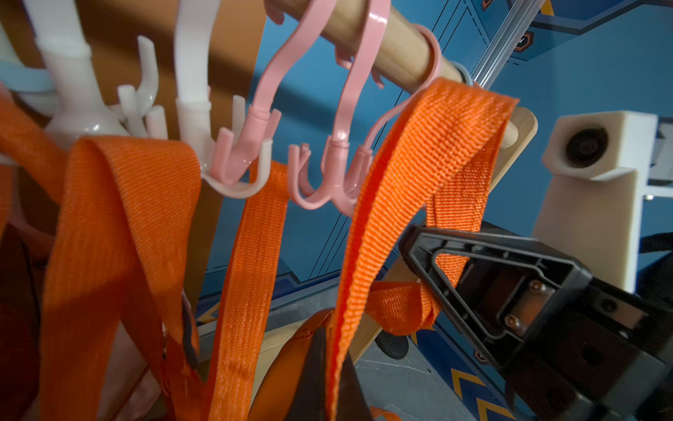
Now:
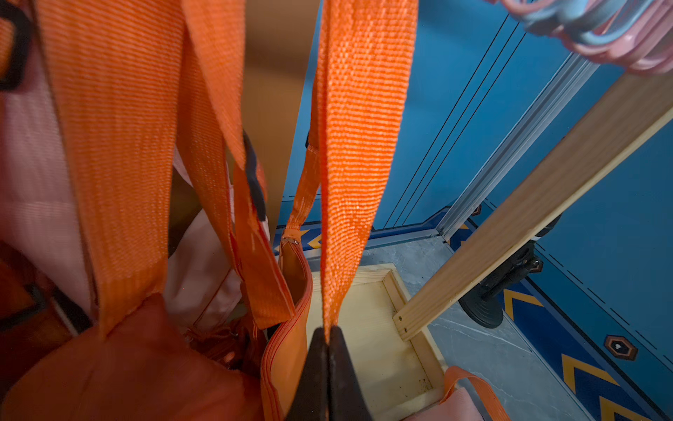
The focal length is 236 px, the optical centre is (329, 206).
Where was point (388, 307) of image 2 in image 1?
hidden
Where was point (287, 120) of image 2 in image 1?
[211, 206]
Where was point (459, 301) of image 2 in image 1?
[375, 340]
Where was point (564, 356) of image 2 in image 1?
[452, 370]
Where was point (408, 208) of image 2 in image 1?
[329, 258]
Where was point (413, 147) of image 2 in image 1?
[329, 212]
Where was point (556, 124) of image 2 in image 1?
hidden
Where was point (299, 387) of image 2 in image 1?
on the gripper
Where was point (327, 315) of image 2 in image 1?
moved
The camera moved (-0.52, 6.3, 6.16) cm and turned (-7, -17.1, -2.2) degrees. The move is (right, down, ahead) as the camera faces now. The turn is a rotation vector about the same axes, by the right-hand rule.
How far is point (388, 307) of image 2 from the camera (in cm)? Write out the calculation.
In image 1: hidden, so can't triangulate
Depth ≈ 50.9 cm
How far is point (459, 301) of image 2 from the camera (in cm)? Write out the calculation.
In image 1: (375, 340)
Lens distortion: small, but non-square pixels can throw off triangulation
Depth ≈ 58.2 cm
